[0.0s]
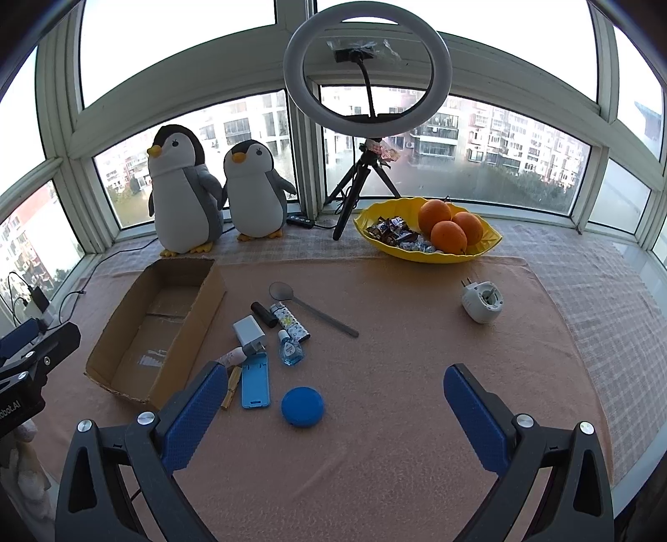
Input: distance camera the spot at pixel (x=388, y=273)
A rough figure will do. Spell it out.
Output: Four hundred forty-four millimetres
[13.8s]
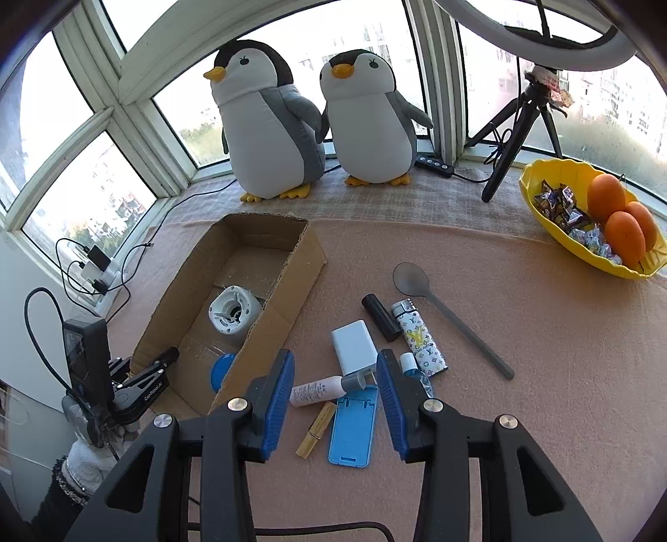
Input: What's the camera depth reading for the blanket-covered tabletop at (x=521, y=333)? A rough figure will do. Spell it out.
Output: Two hundred three millimetres
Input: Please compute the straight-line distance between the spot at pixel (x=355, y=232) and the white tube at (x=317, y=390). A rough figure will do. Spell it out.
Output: Two hundred seven millimetres
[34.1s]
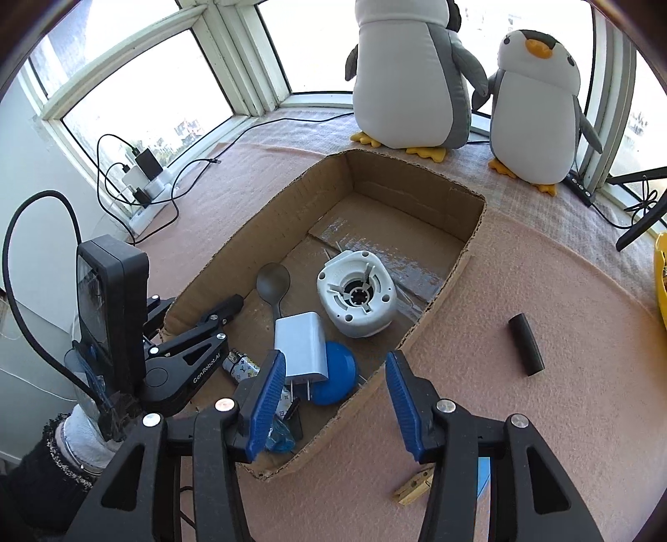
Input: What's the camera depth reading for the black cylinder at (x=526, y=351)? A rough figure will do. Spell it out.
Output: One hundred sixty-one millimetres
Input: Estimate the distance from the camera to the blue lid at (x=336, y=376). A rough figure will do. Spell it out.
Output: One hundred seventy-six millimetres
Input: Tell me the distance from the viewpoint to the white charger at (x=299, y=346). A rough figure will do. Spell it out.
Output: One hundred seventy-three millimetres
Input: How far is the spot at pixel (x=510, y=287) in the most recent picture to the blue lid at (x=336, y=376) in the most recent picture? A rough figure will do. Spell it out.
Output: One hundred seventy-four millimetres
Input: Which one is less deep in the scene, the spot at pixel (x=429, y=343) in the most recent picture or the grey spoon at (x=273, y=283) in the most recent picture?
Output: The spot at pixel (x=429, y=343) in the most recent picture
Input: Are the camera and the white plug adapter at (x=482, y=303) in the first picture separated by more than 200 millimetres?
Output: Yes
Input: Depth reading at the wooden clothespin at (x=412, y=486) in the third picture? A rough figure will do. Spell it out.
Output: One hundred thirty-seven millimetres
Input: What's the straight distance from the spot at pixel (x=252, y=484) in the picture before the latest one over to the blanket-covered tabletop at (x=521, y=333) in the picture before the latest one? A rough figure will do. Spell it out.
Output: Three hundred nine millimetres
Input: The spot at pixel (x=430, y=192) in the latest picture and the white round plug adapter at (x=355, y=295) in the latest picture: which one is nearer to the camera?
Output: The white round plug adapter at (x=355, y=295) in the latest picture
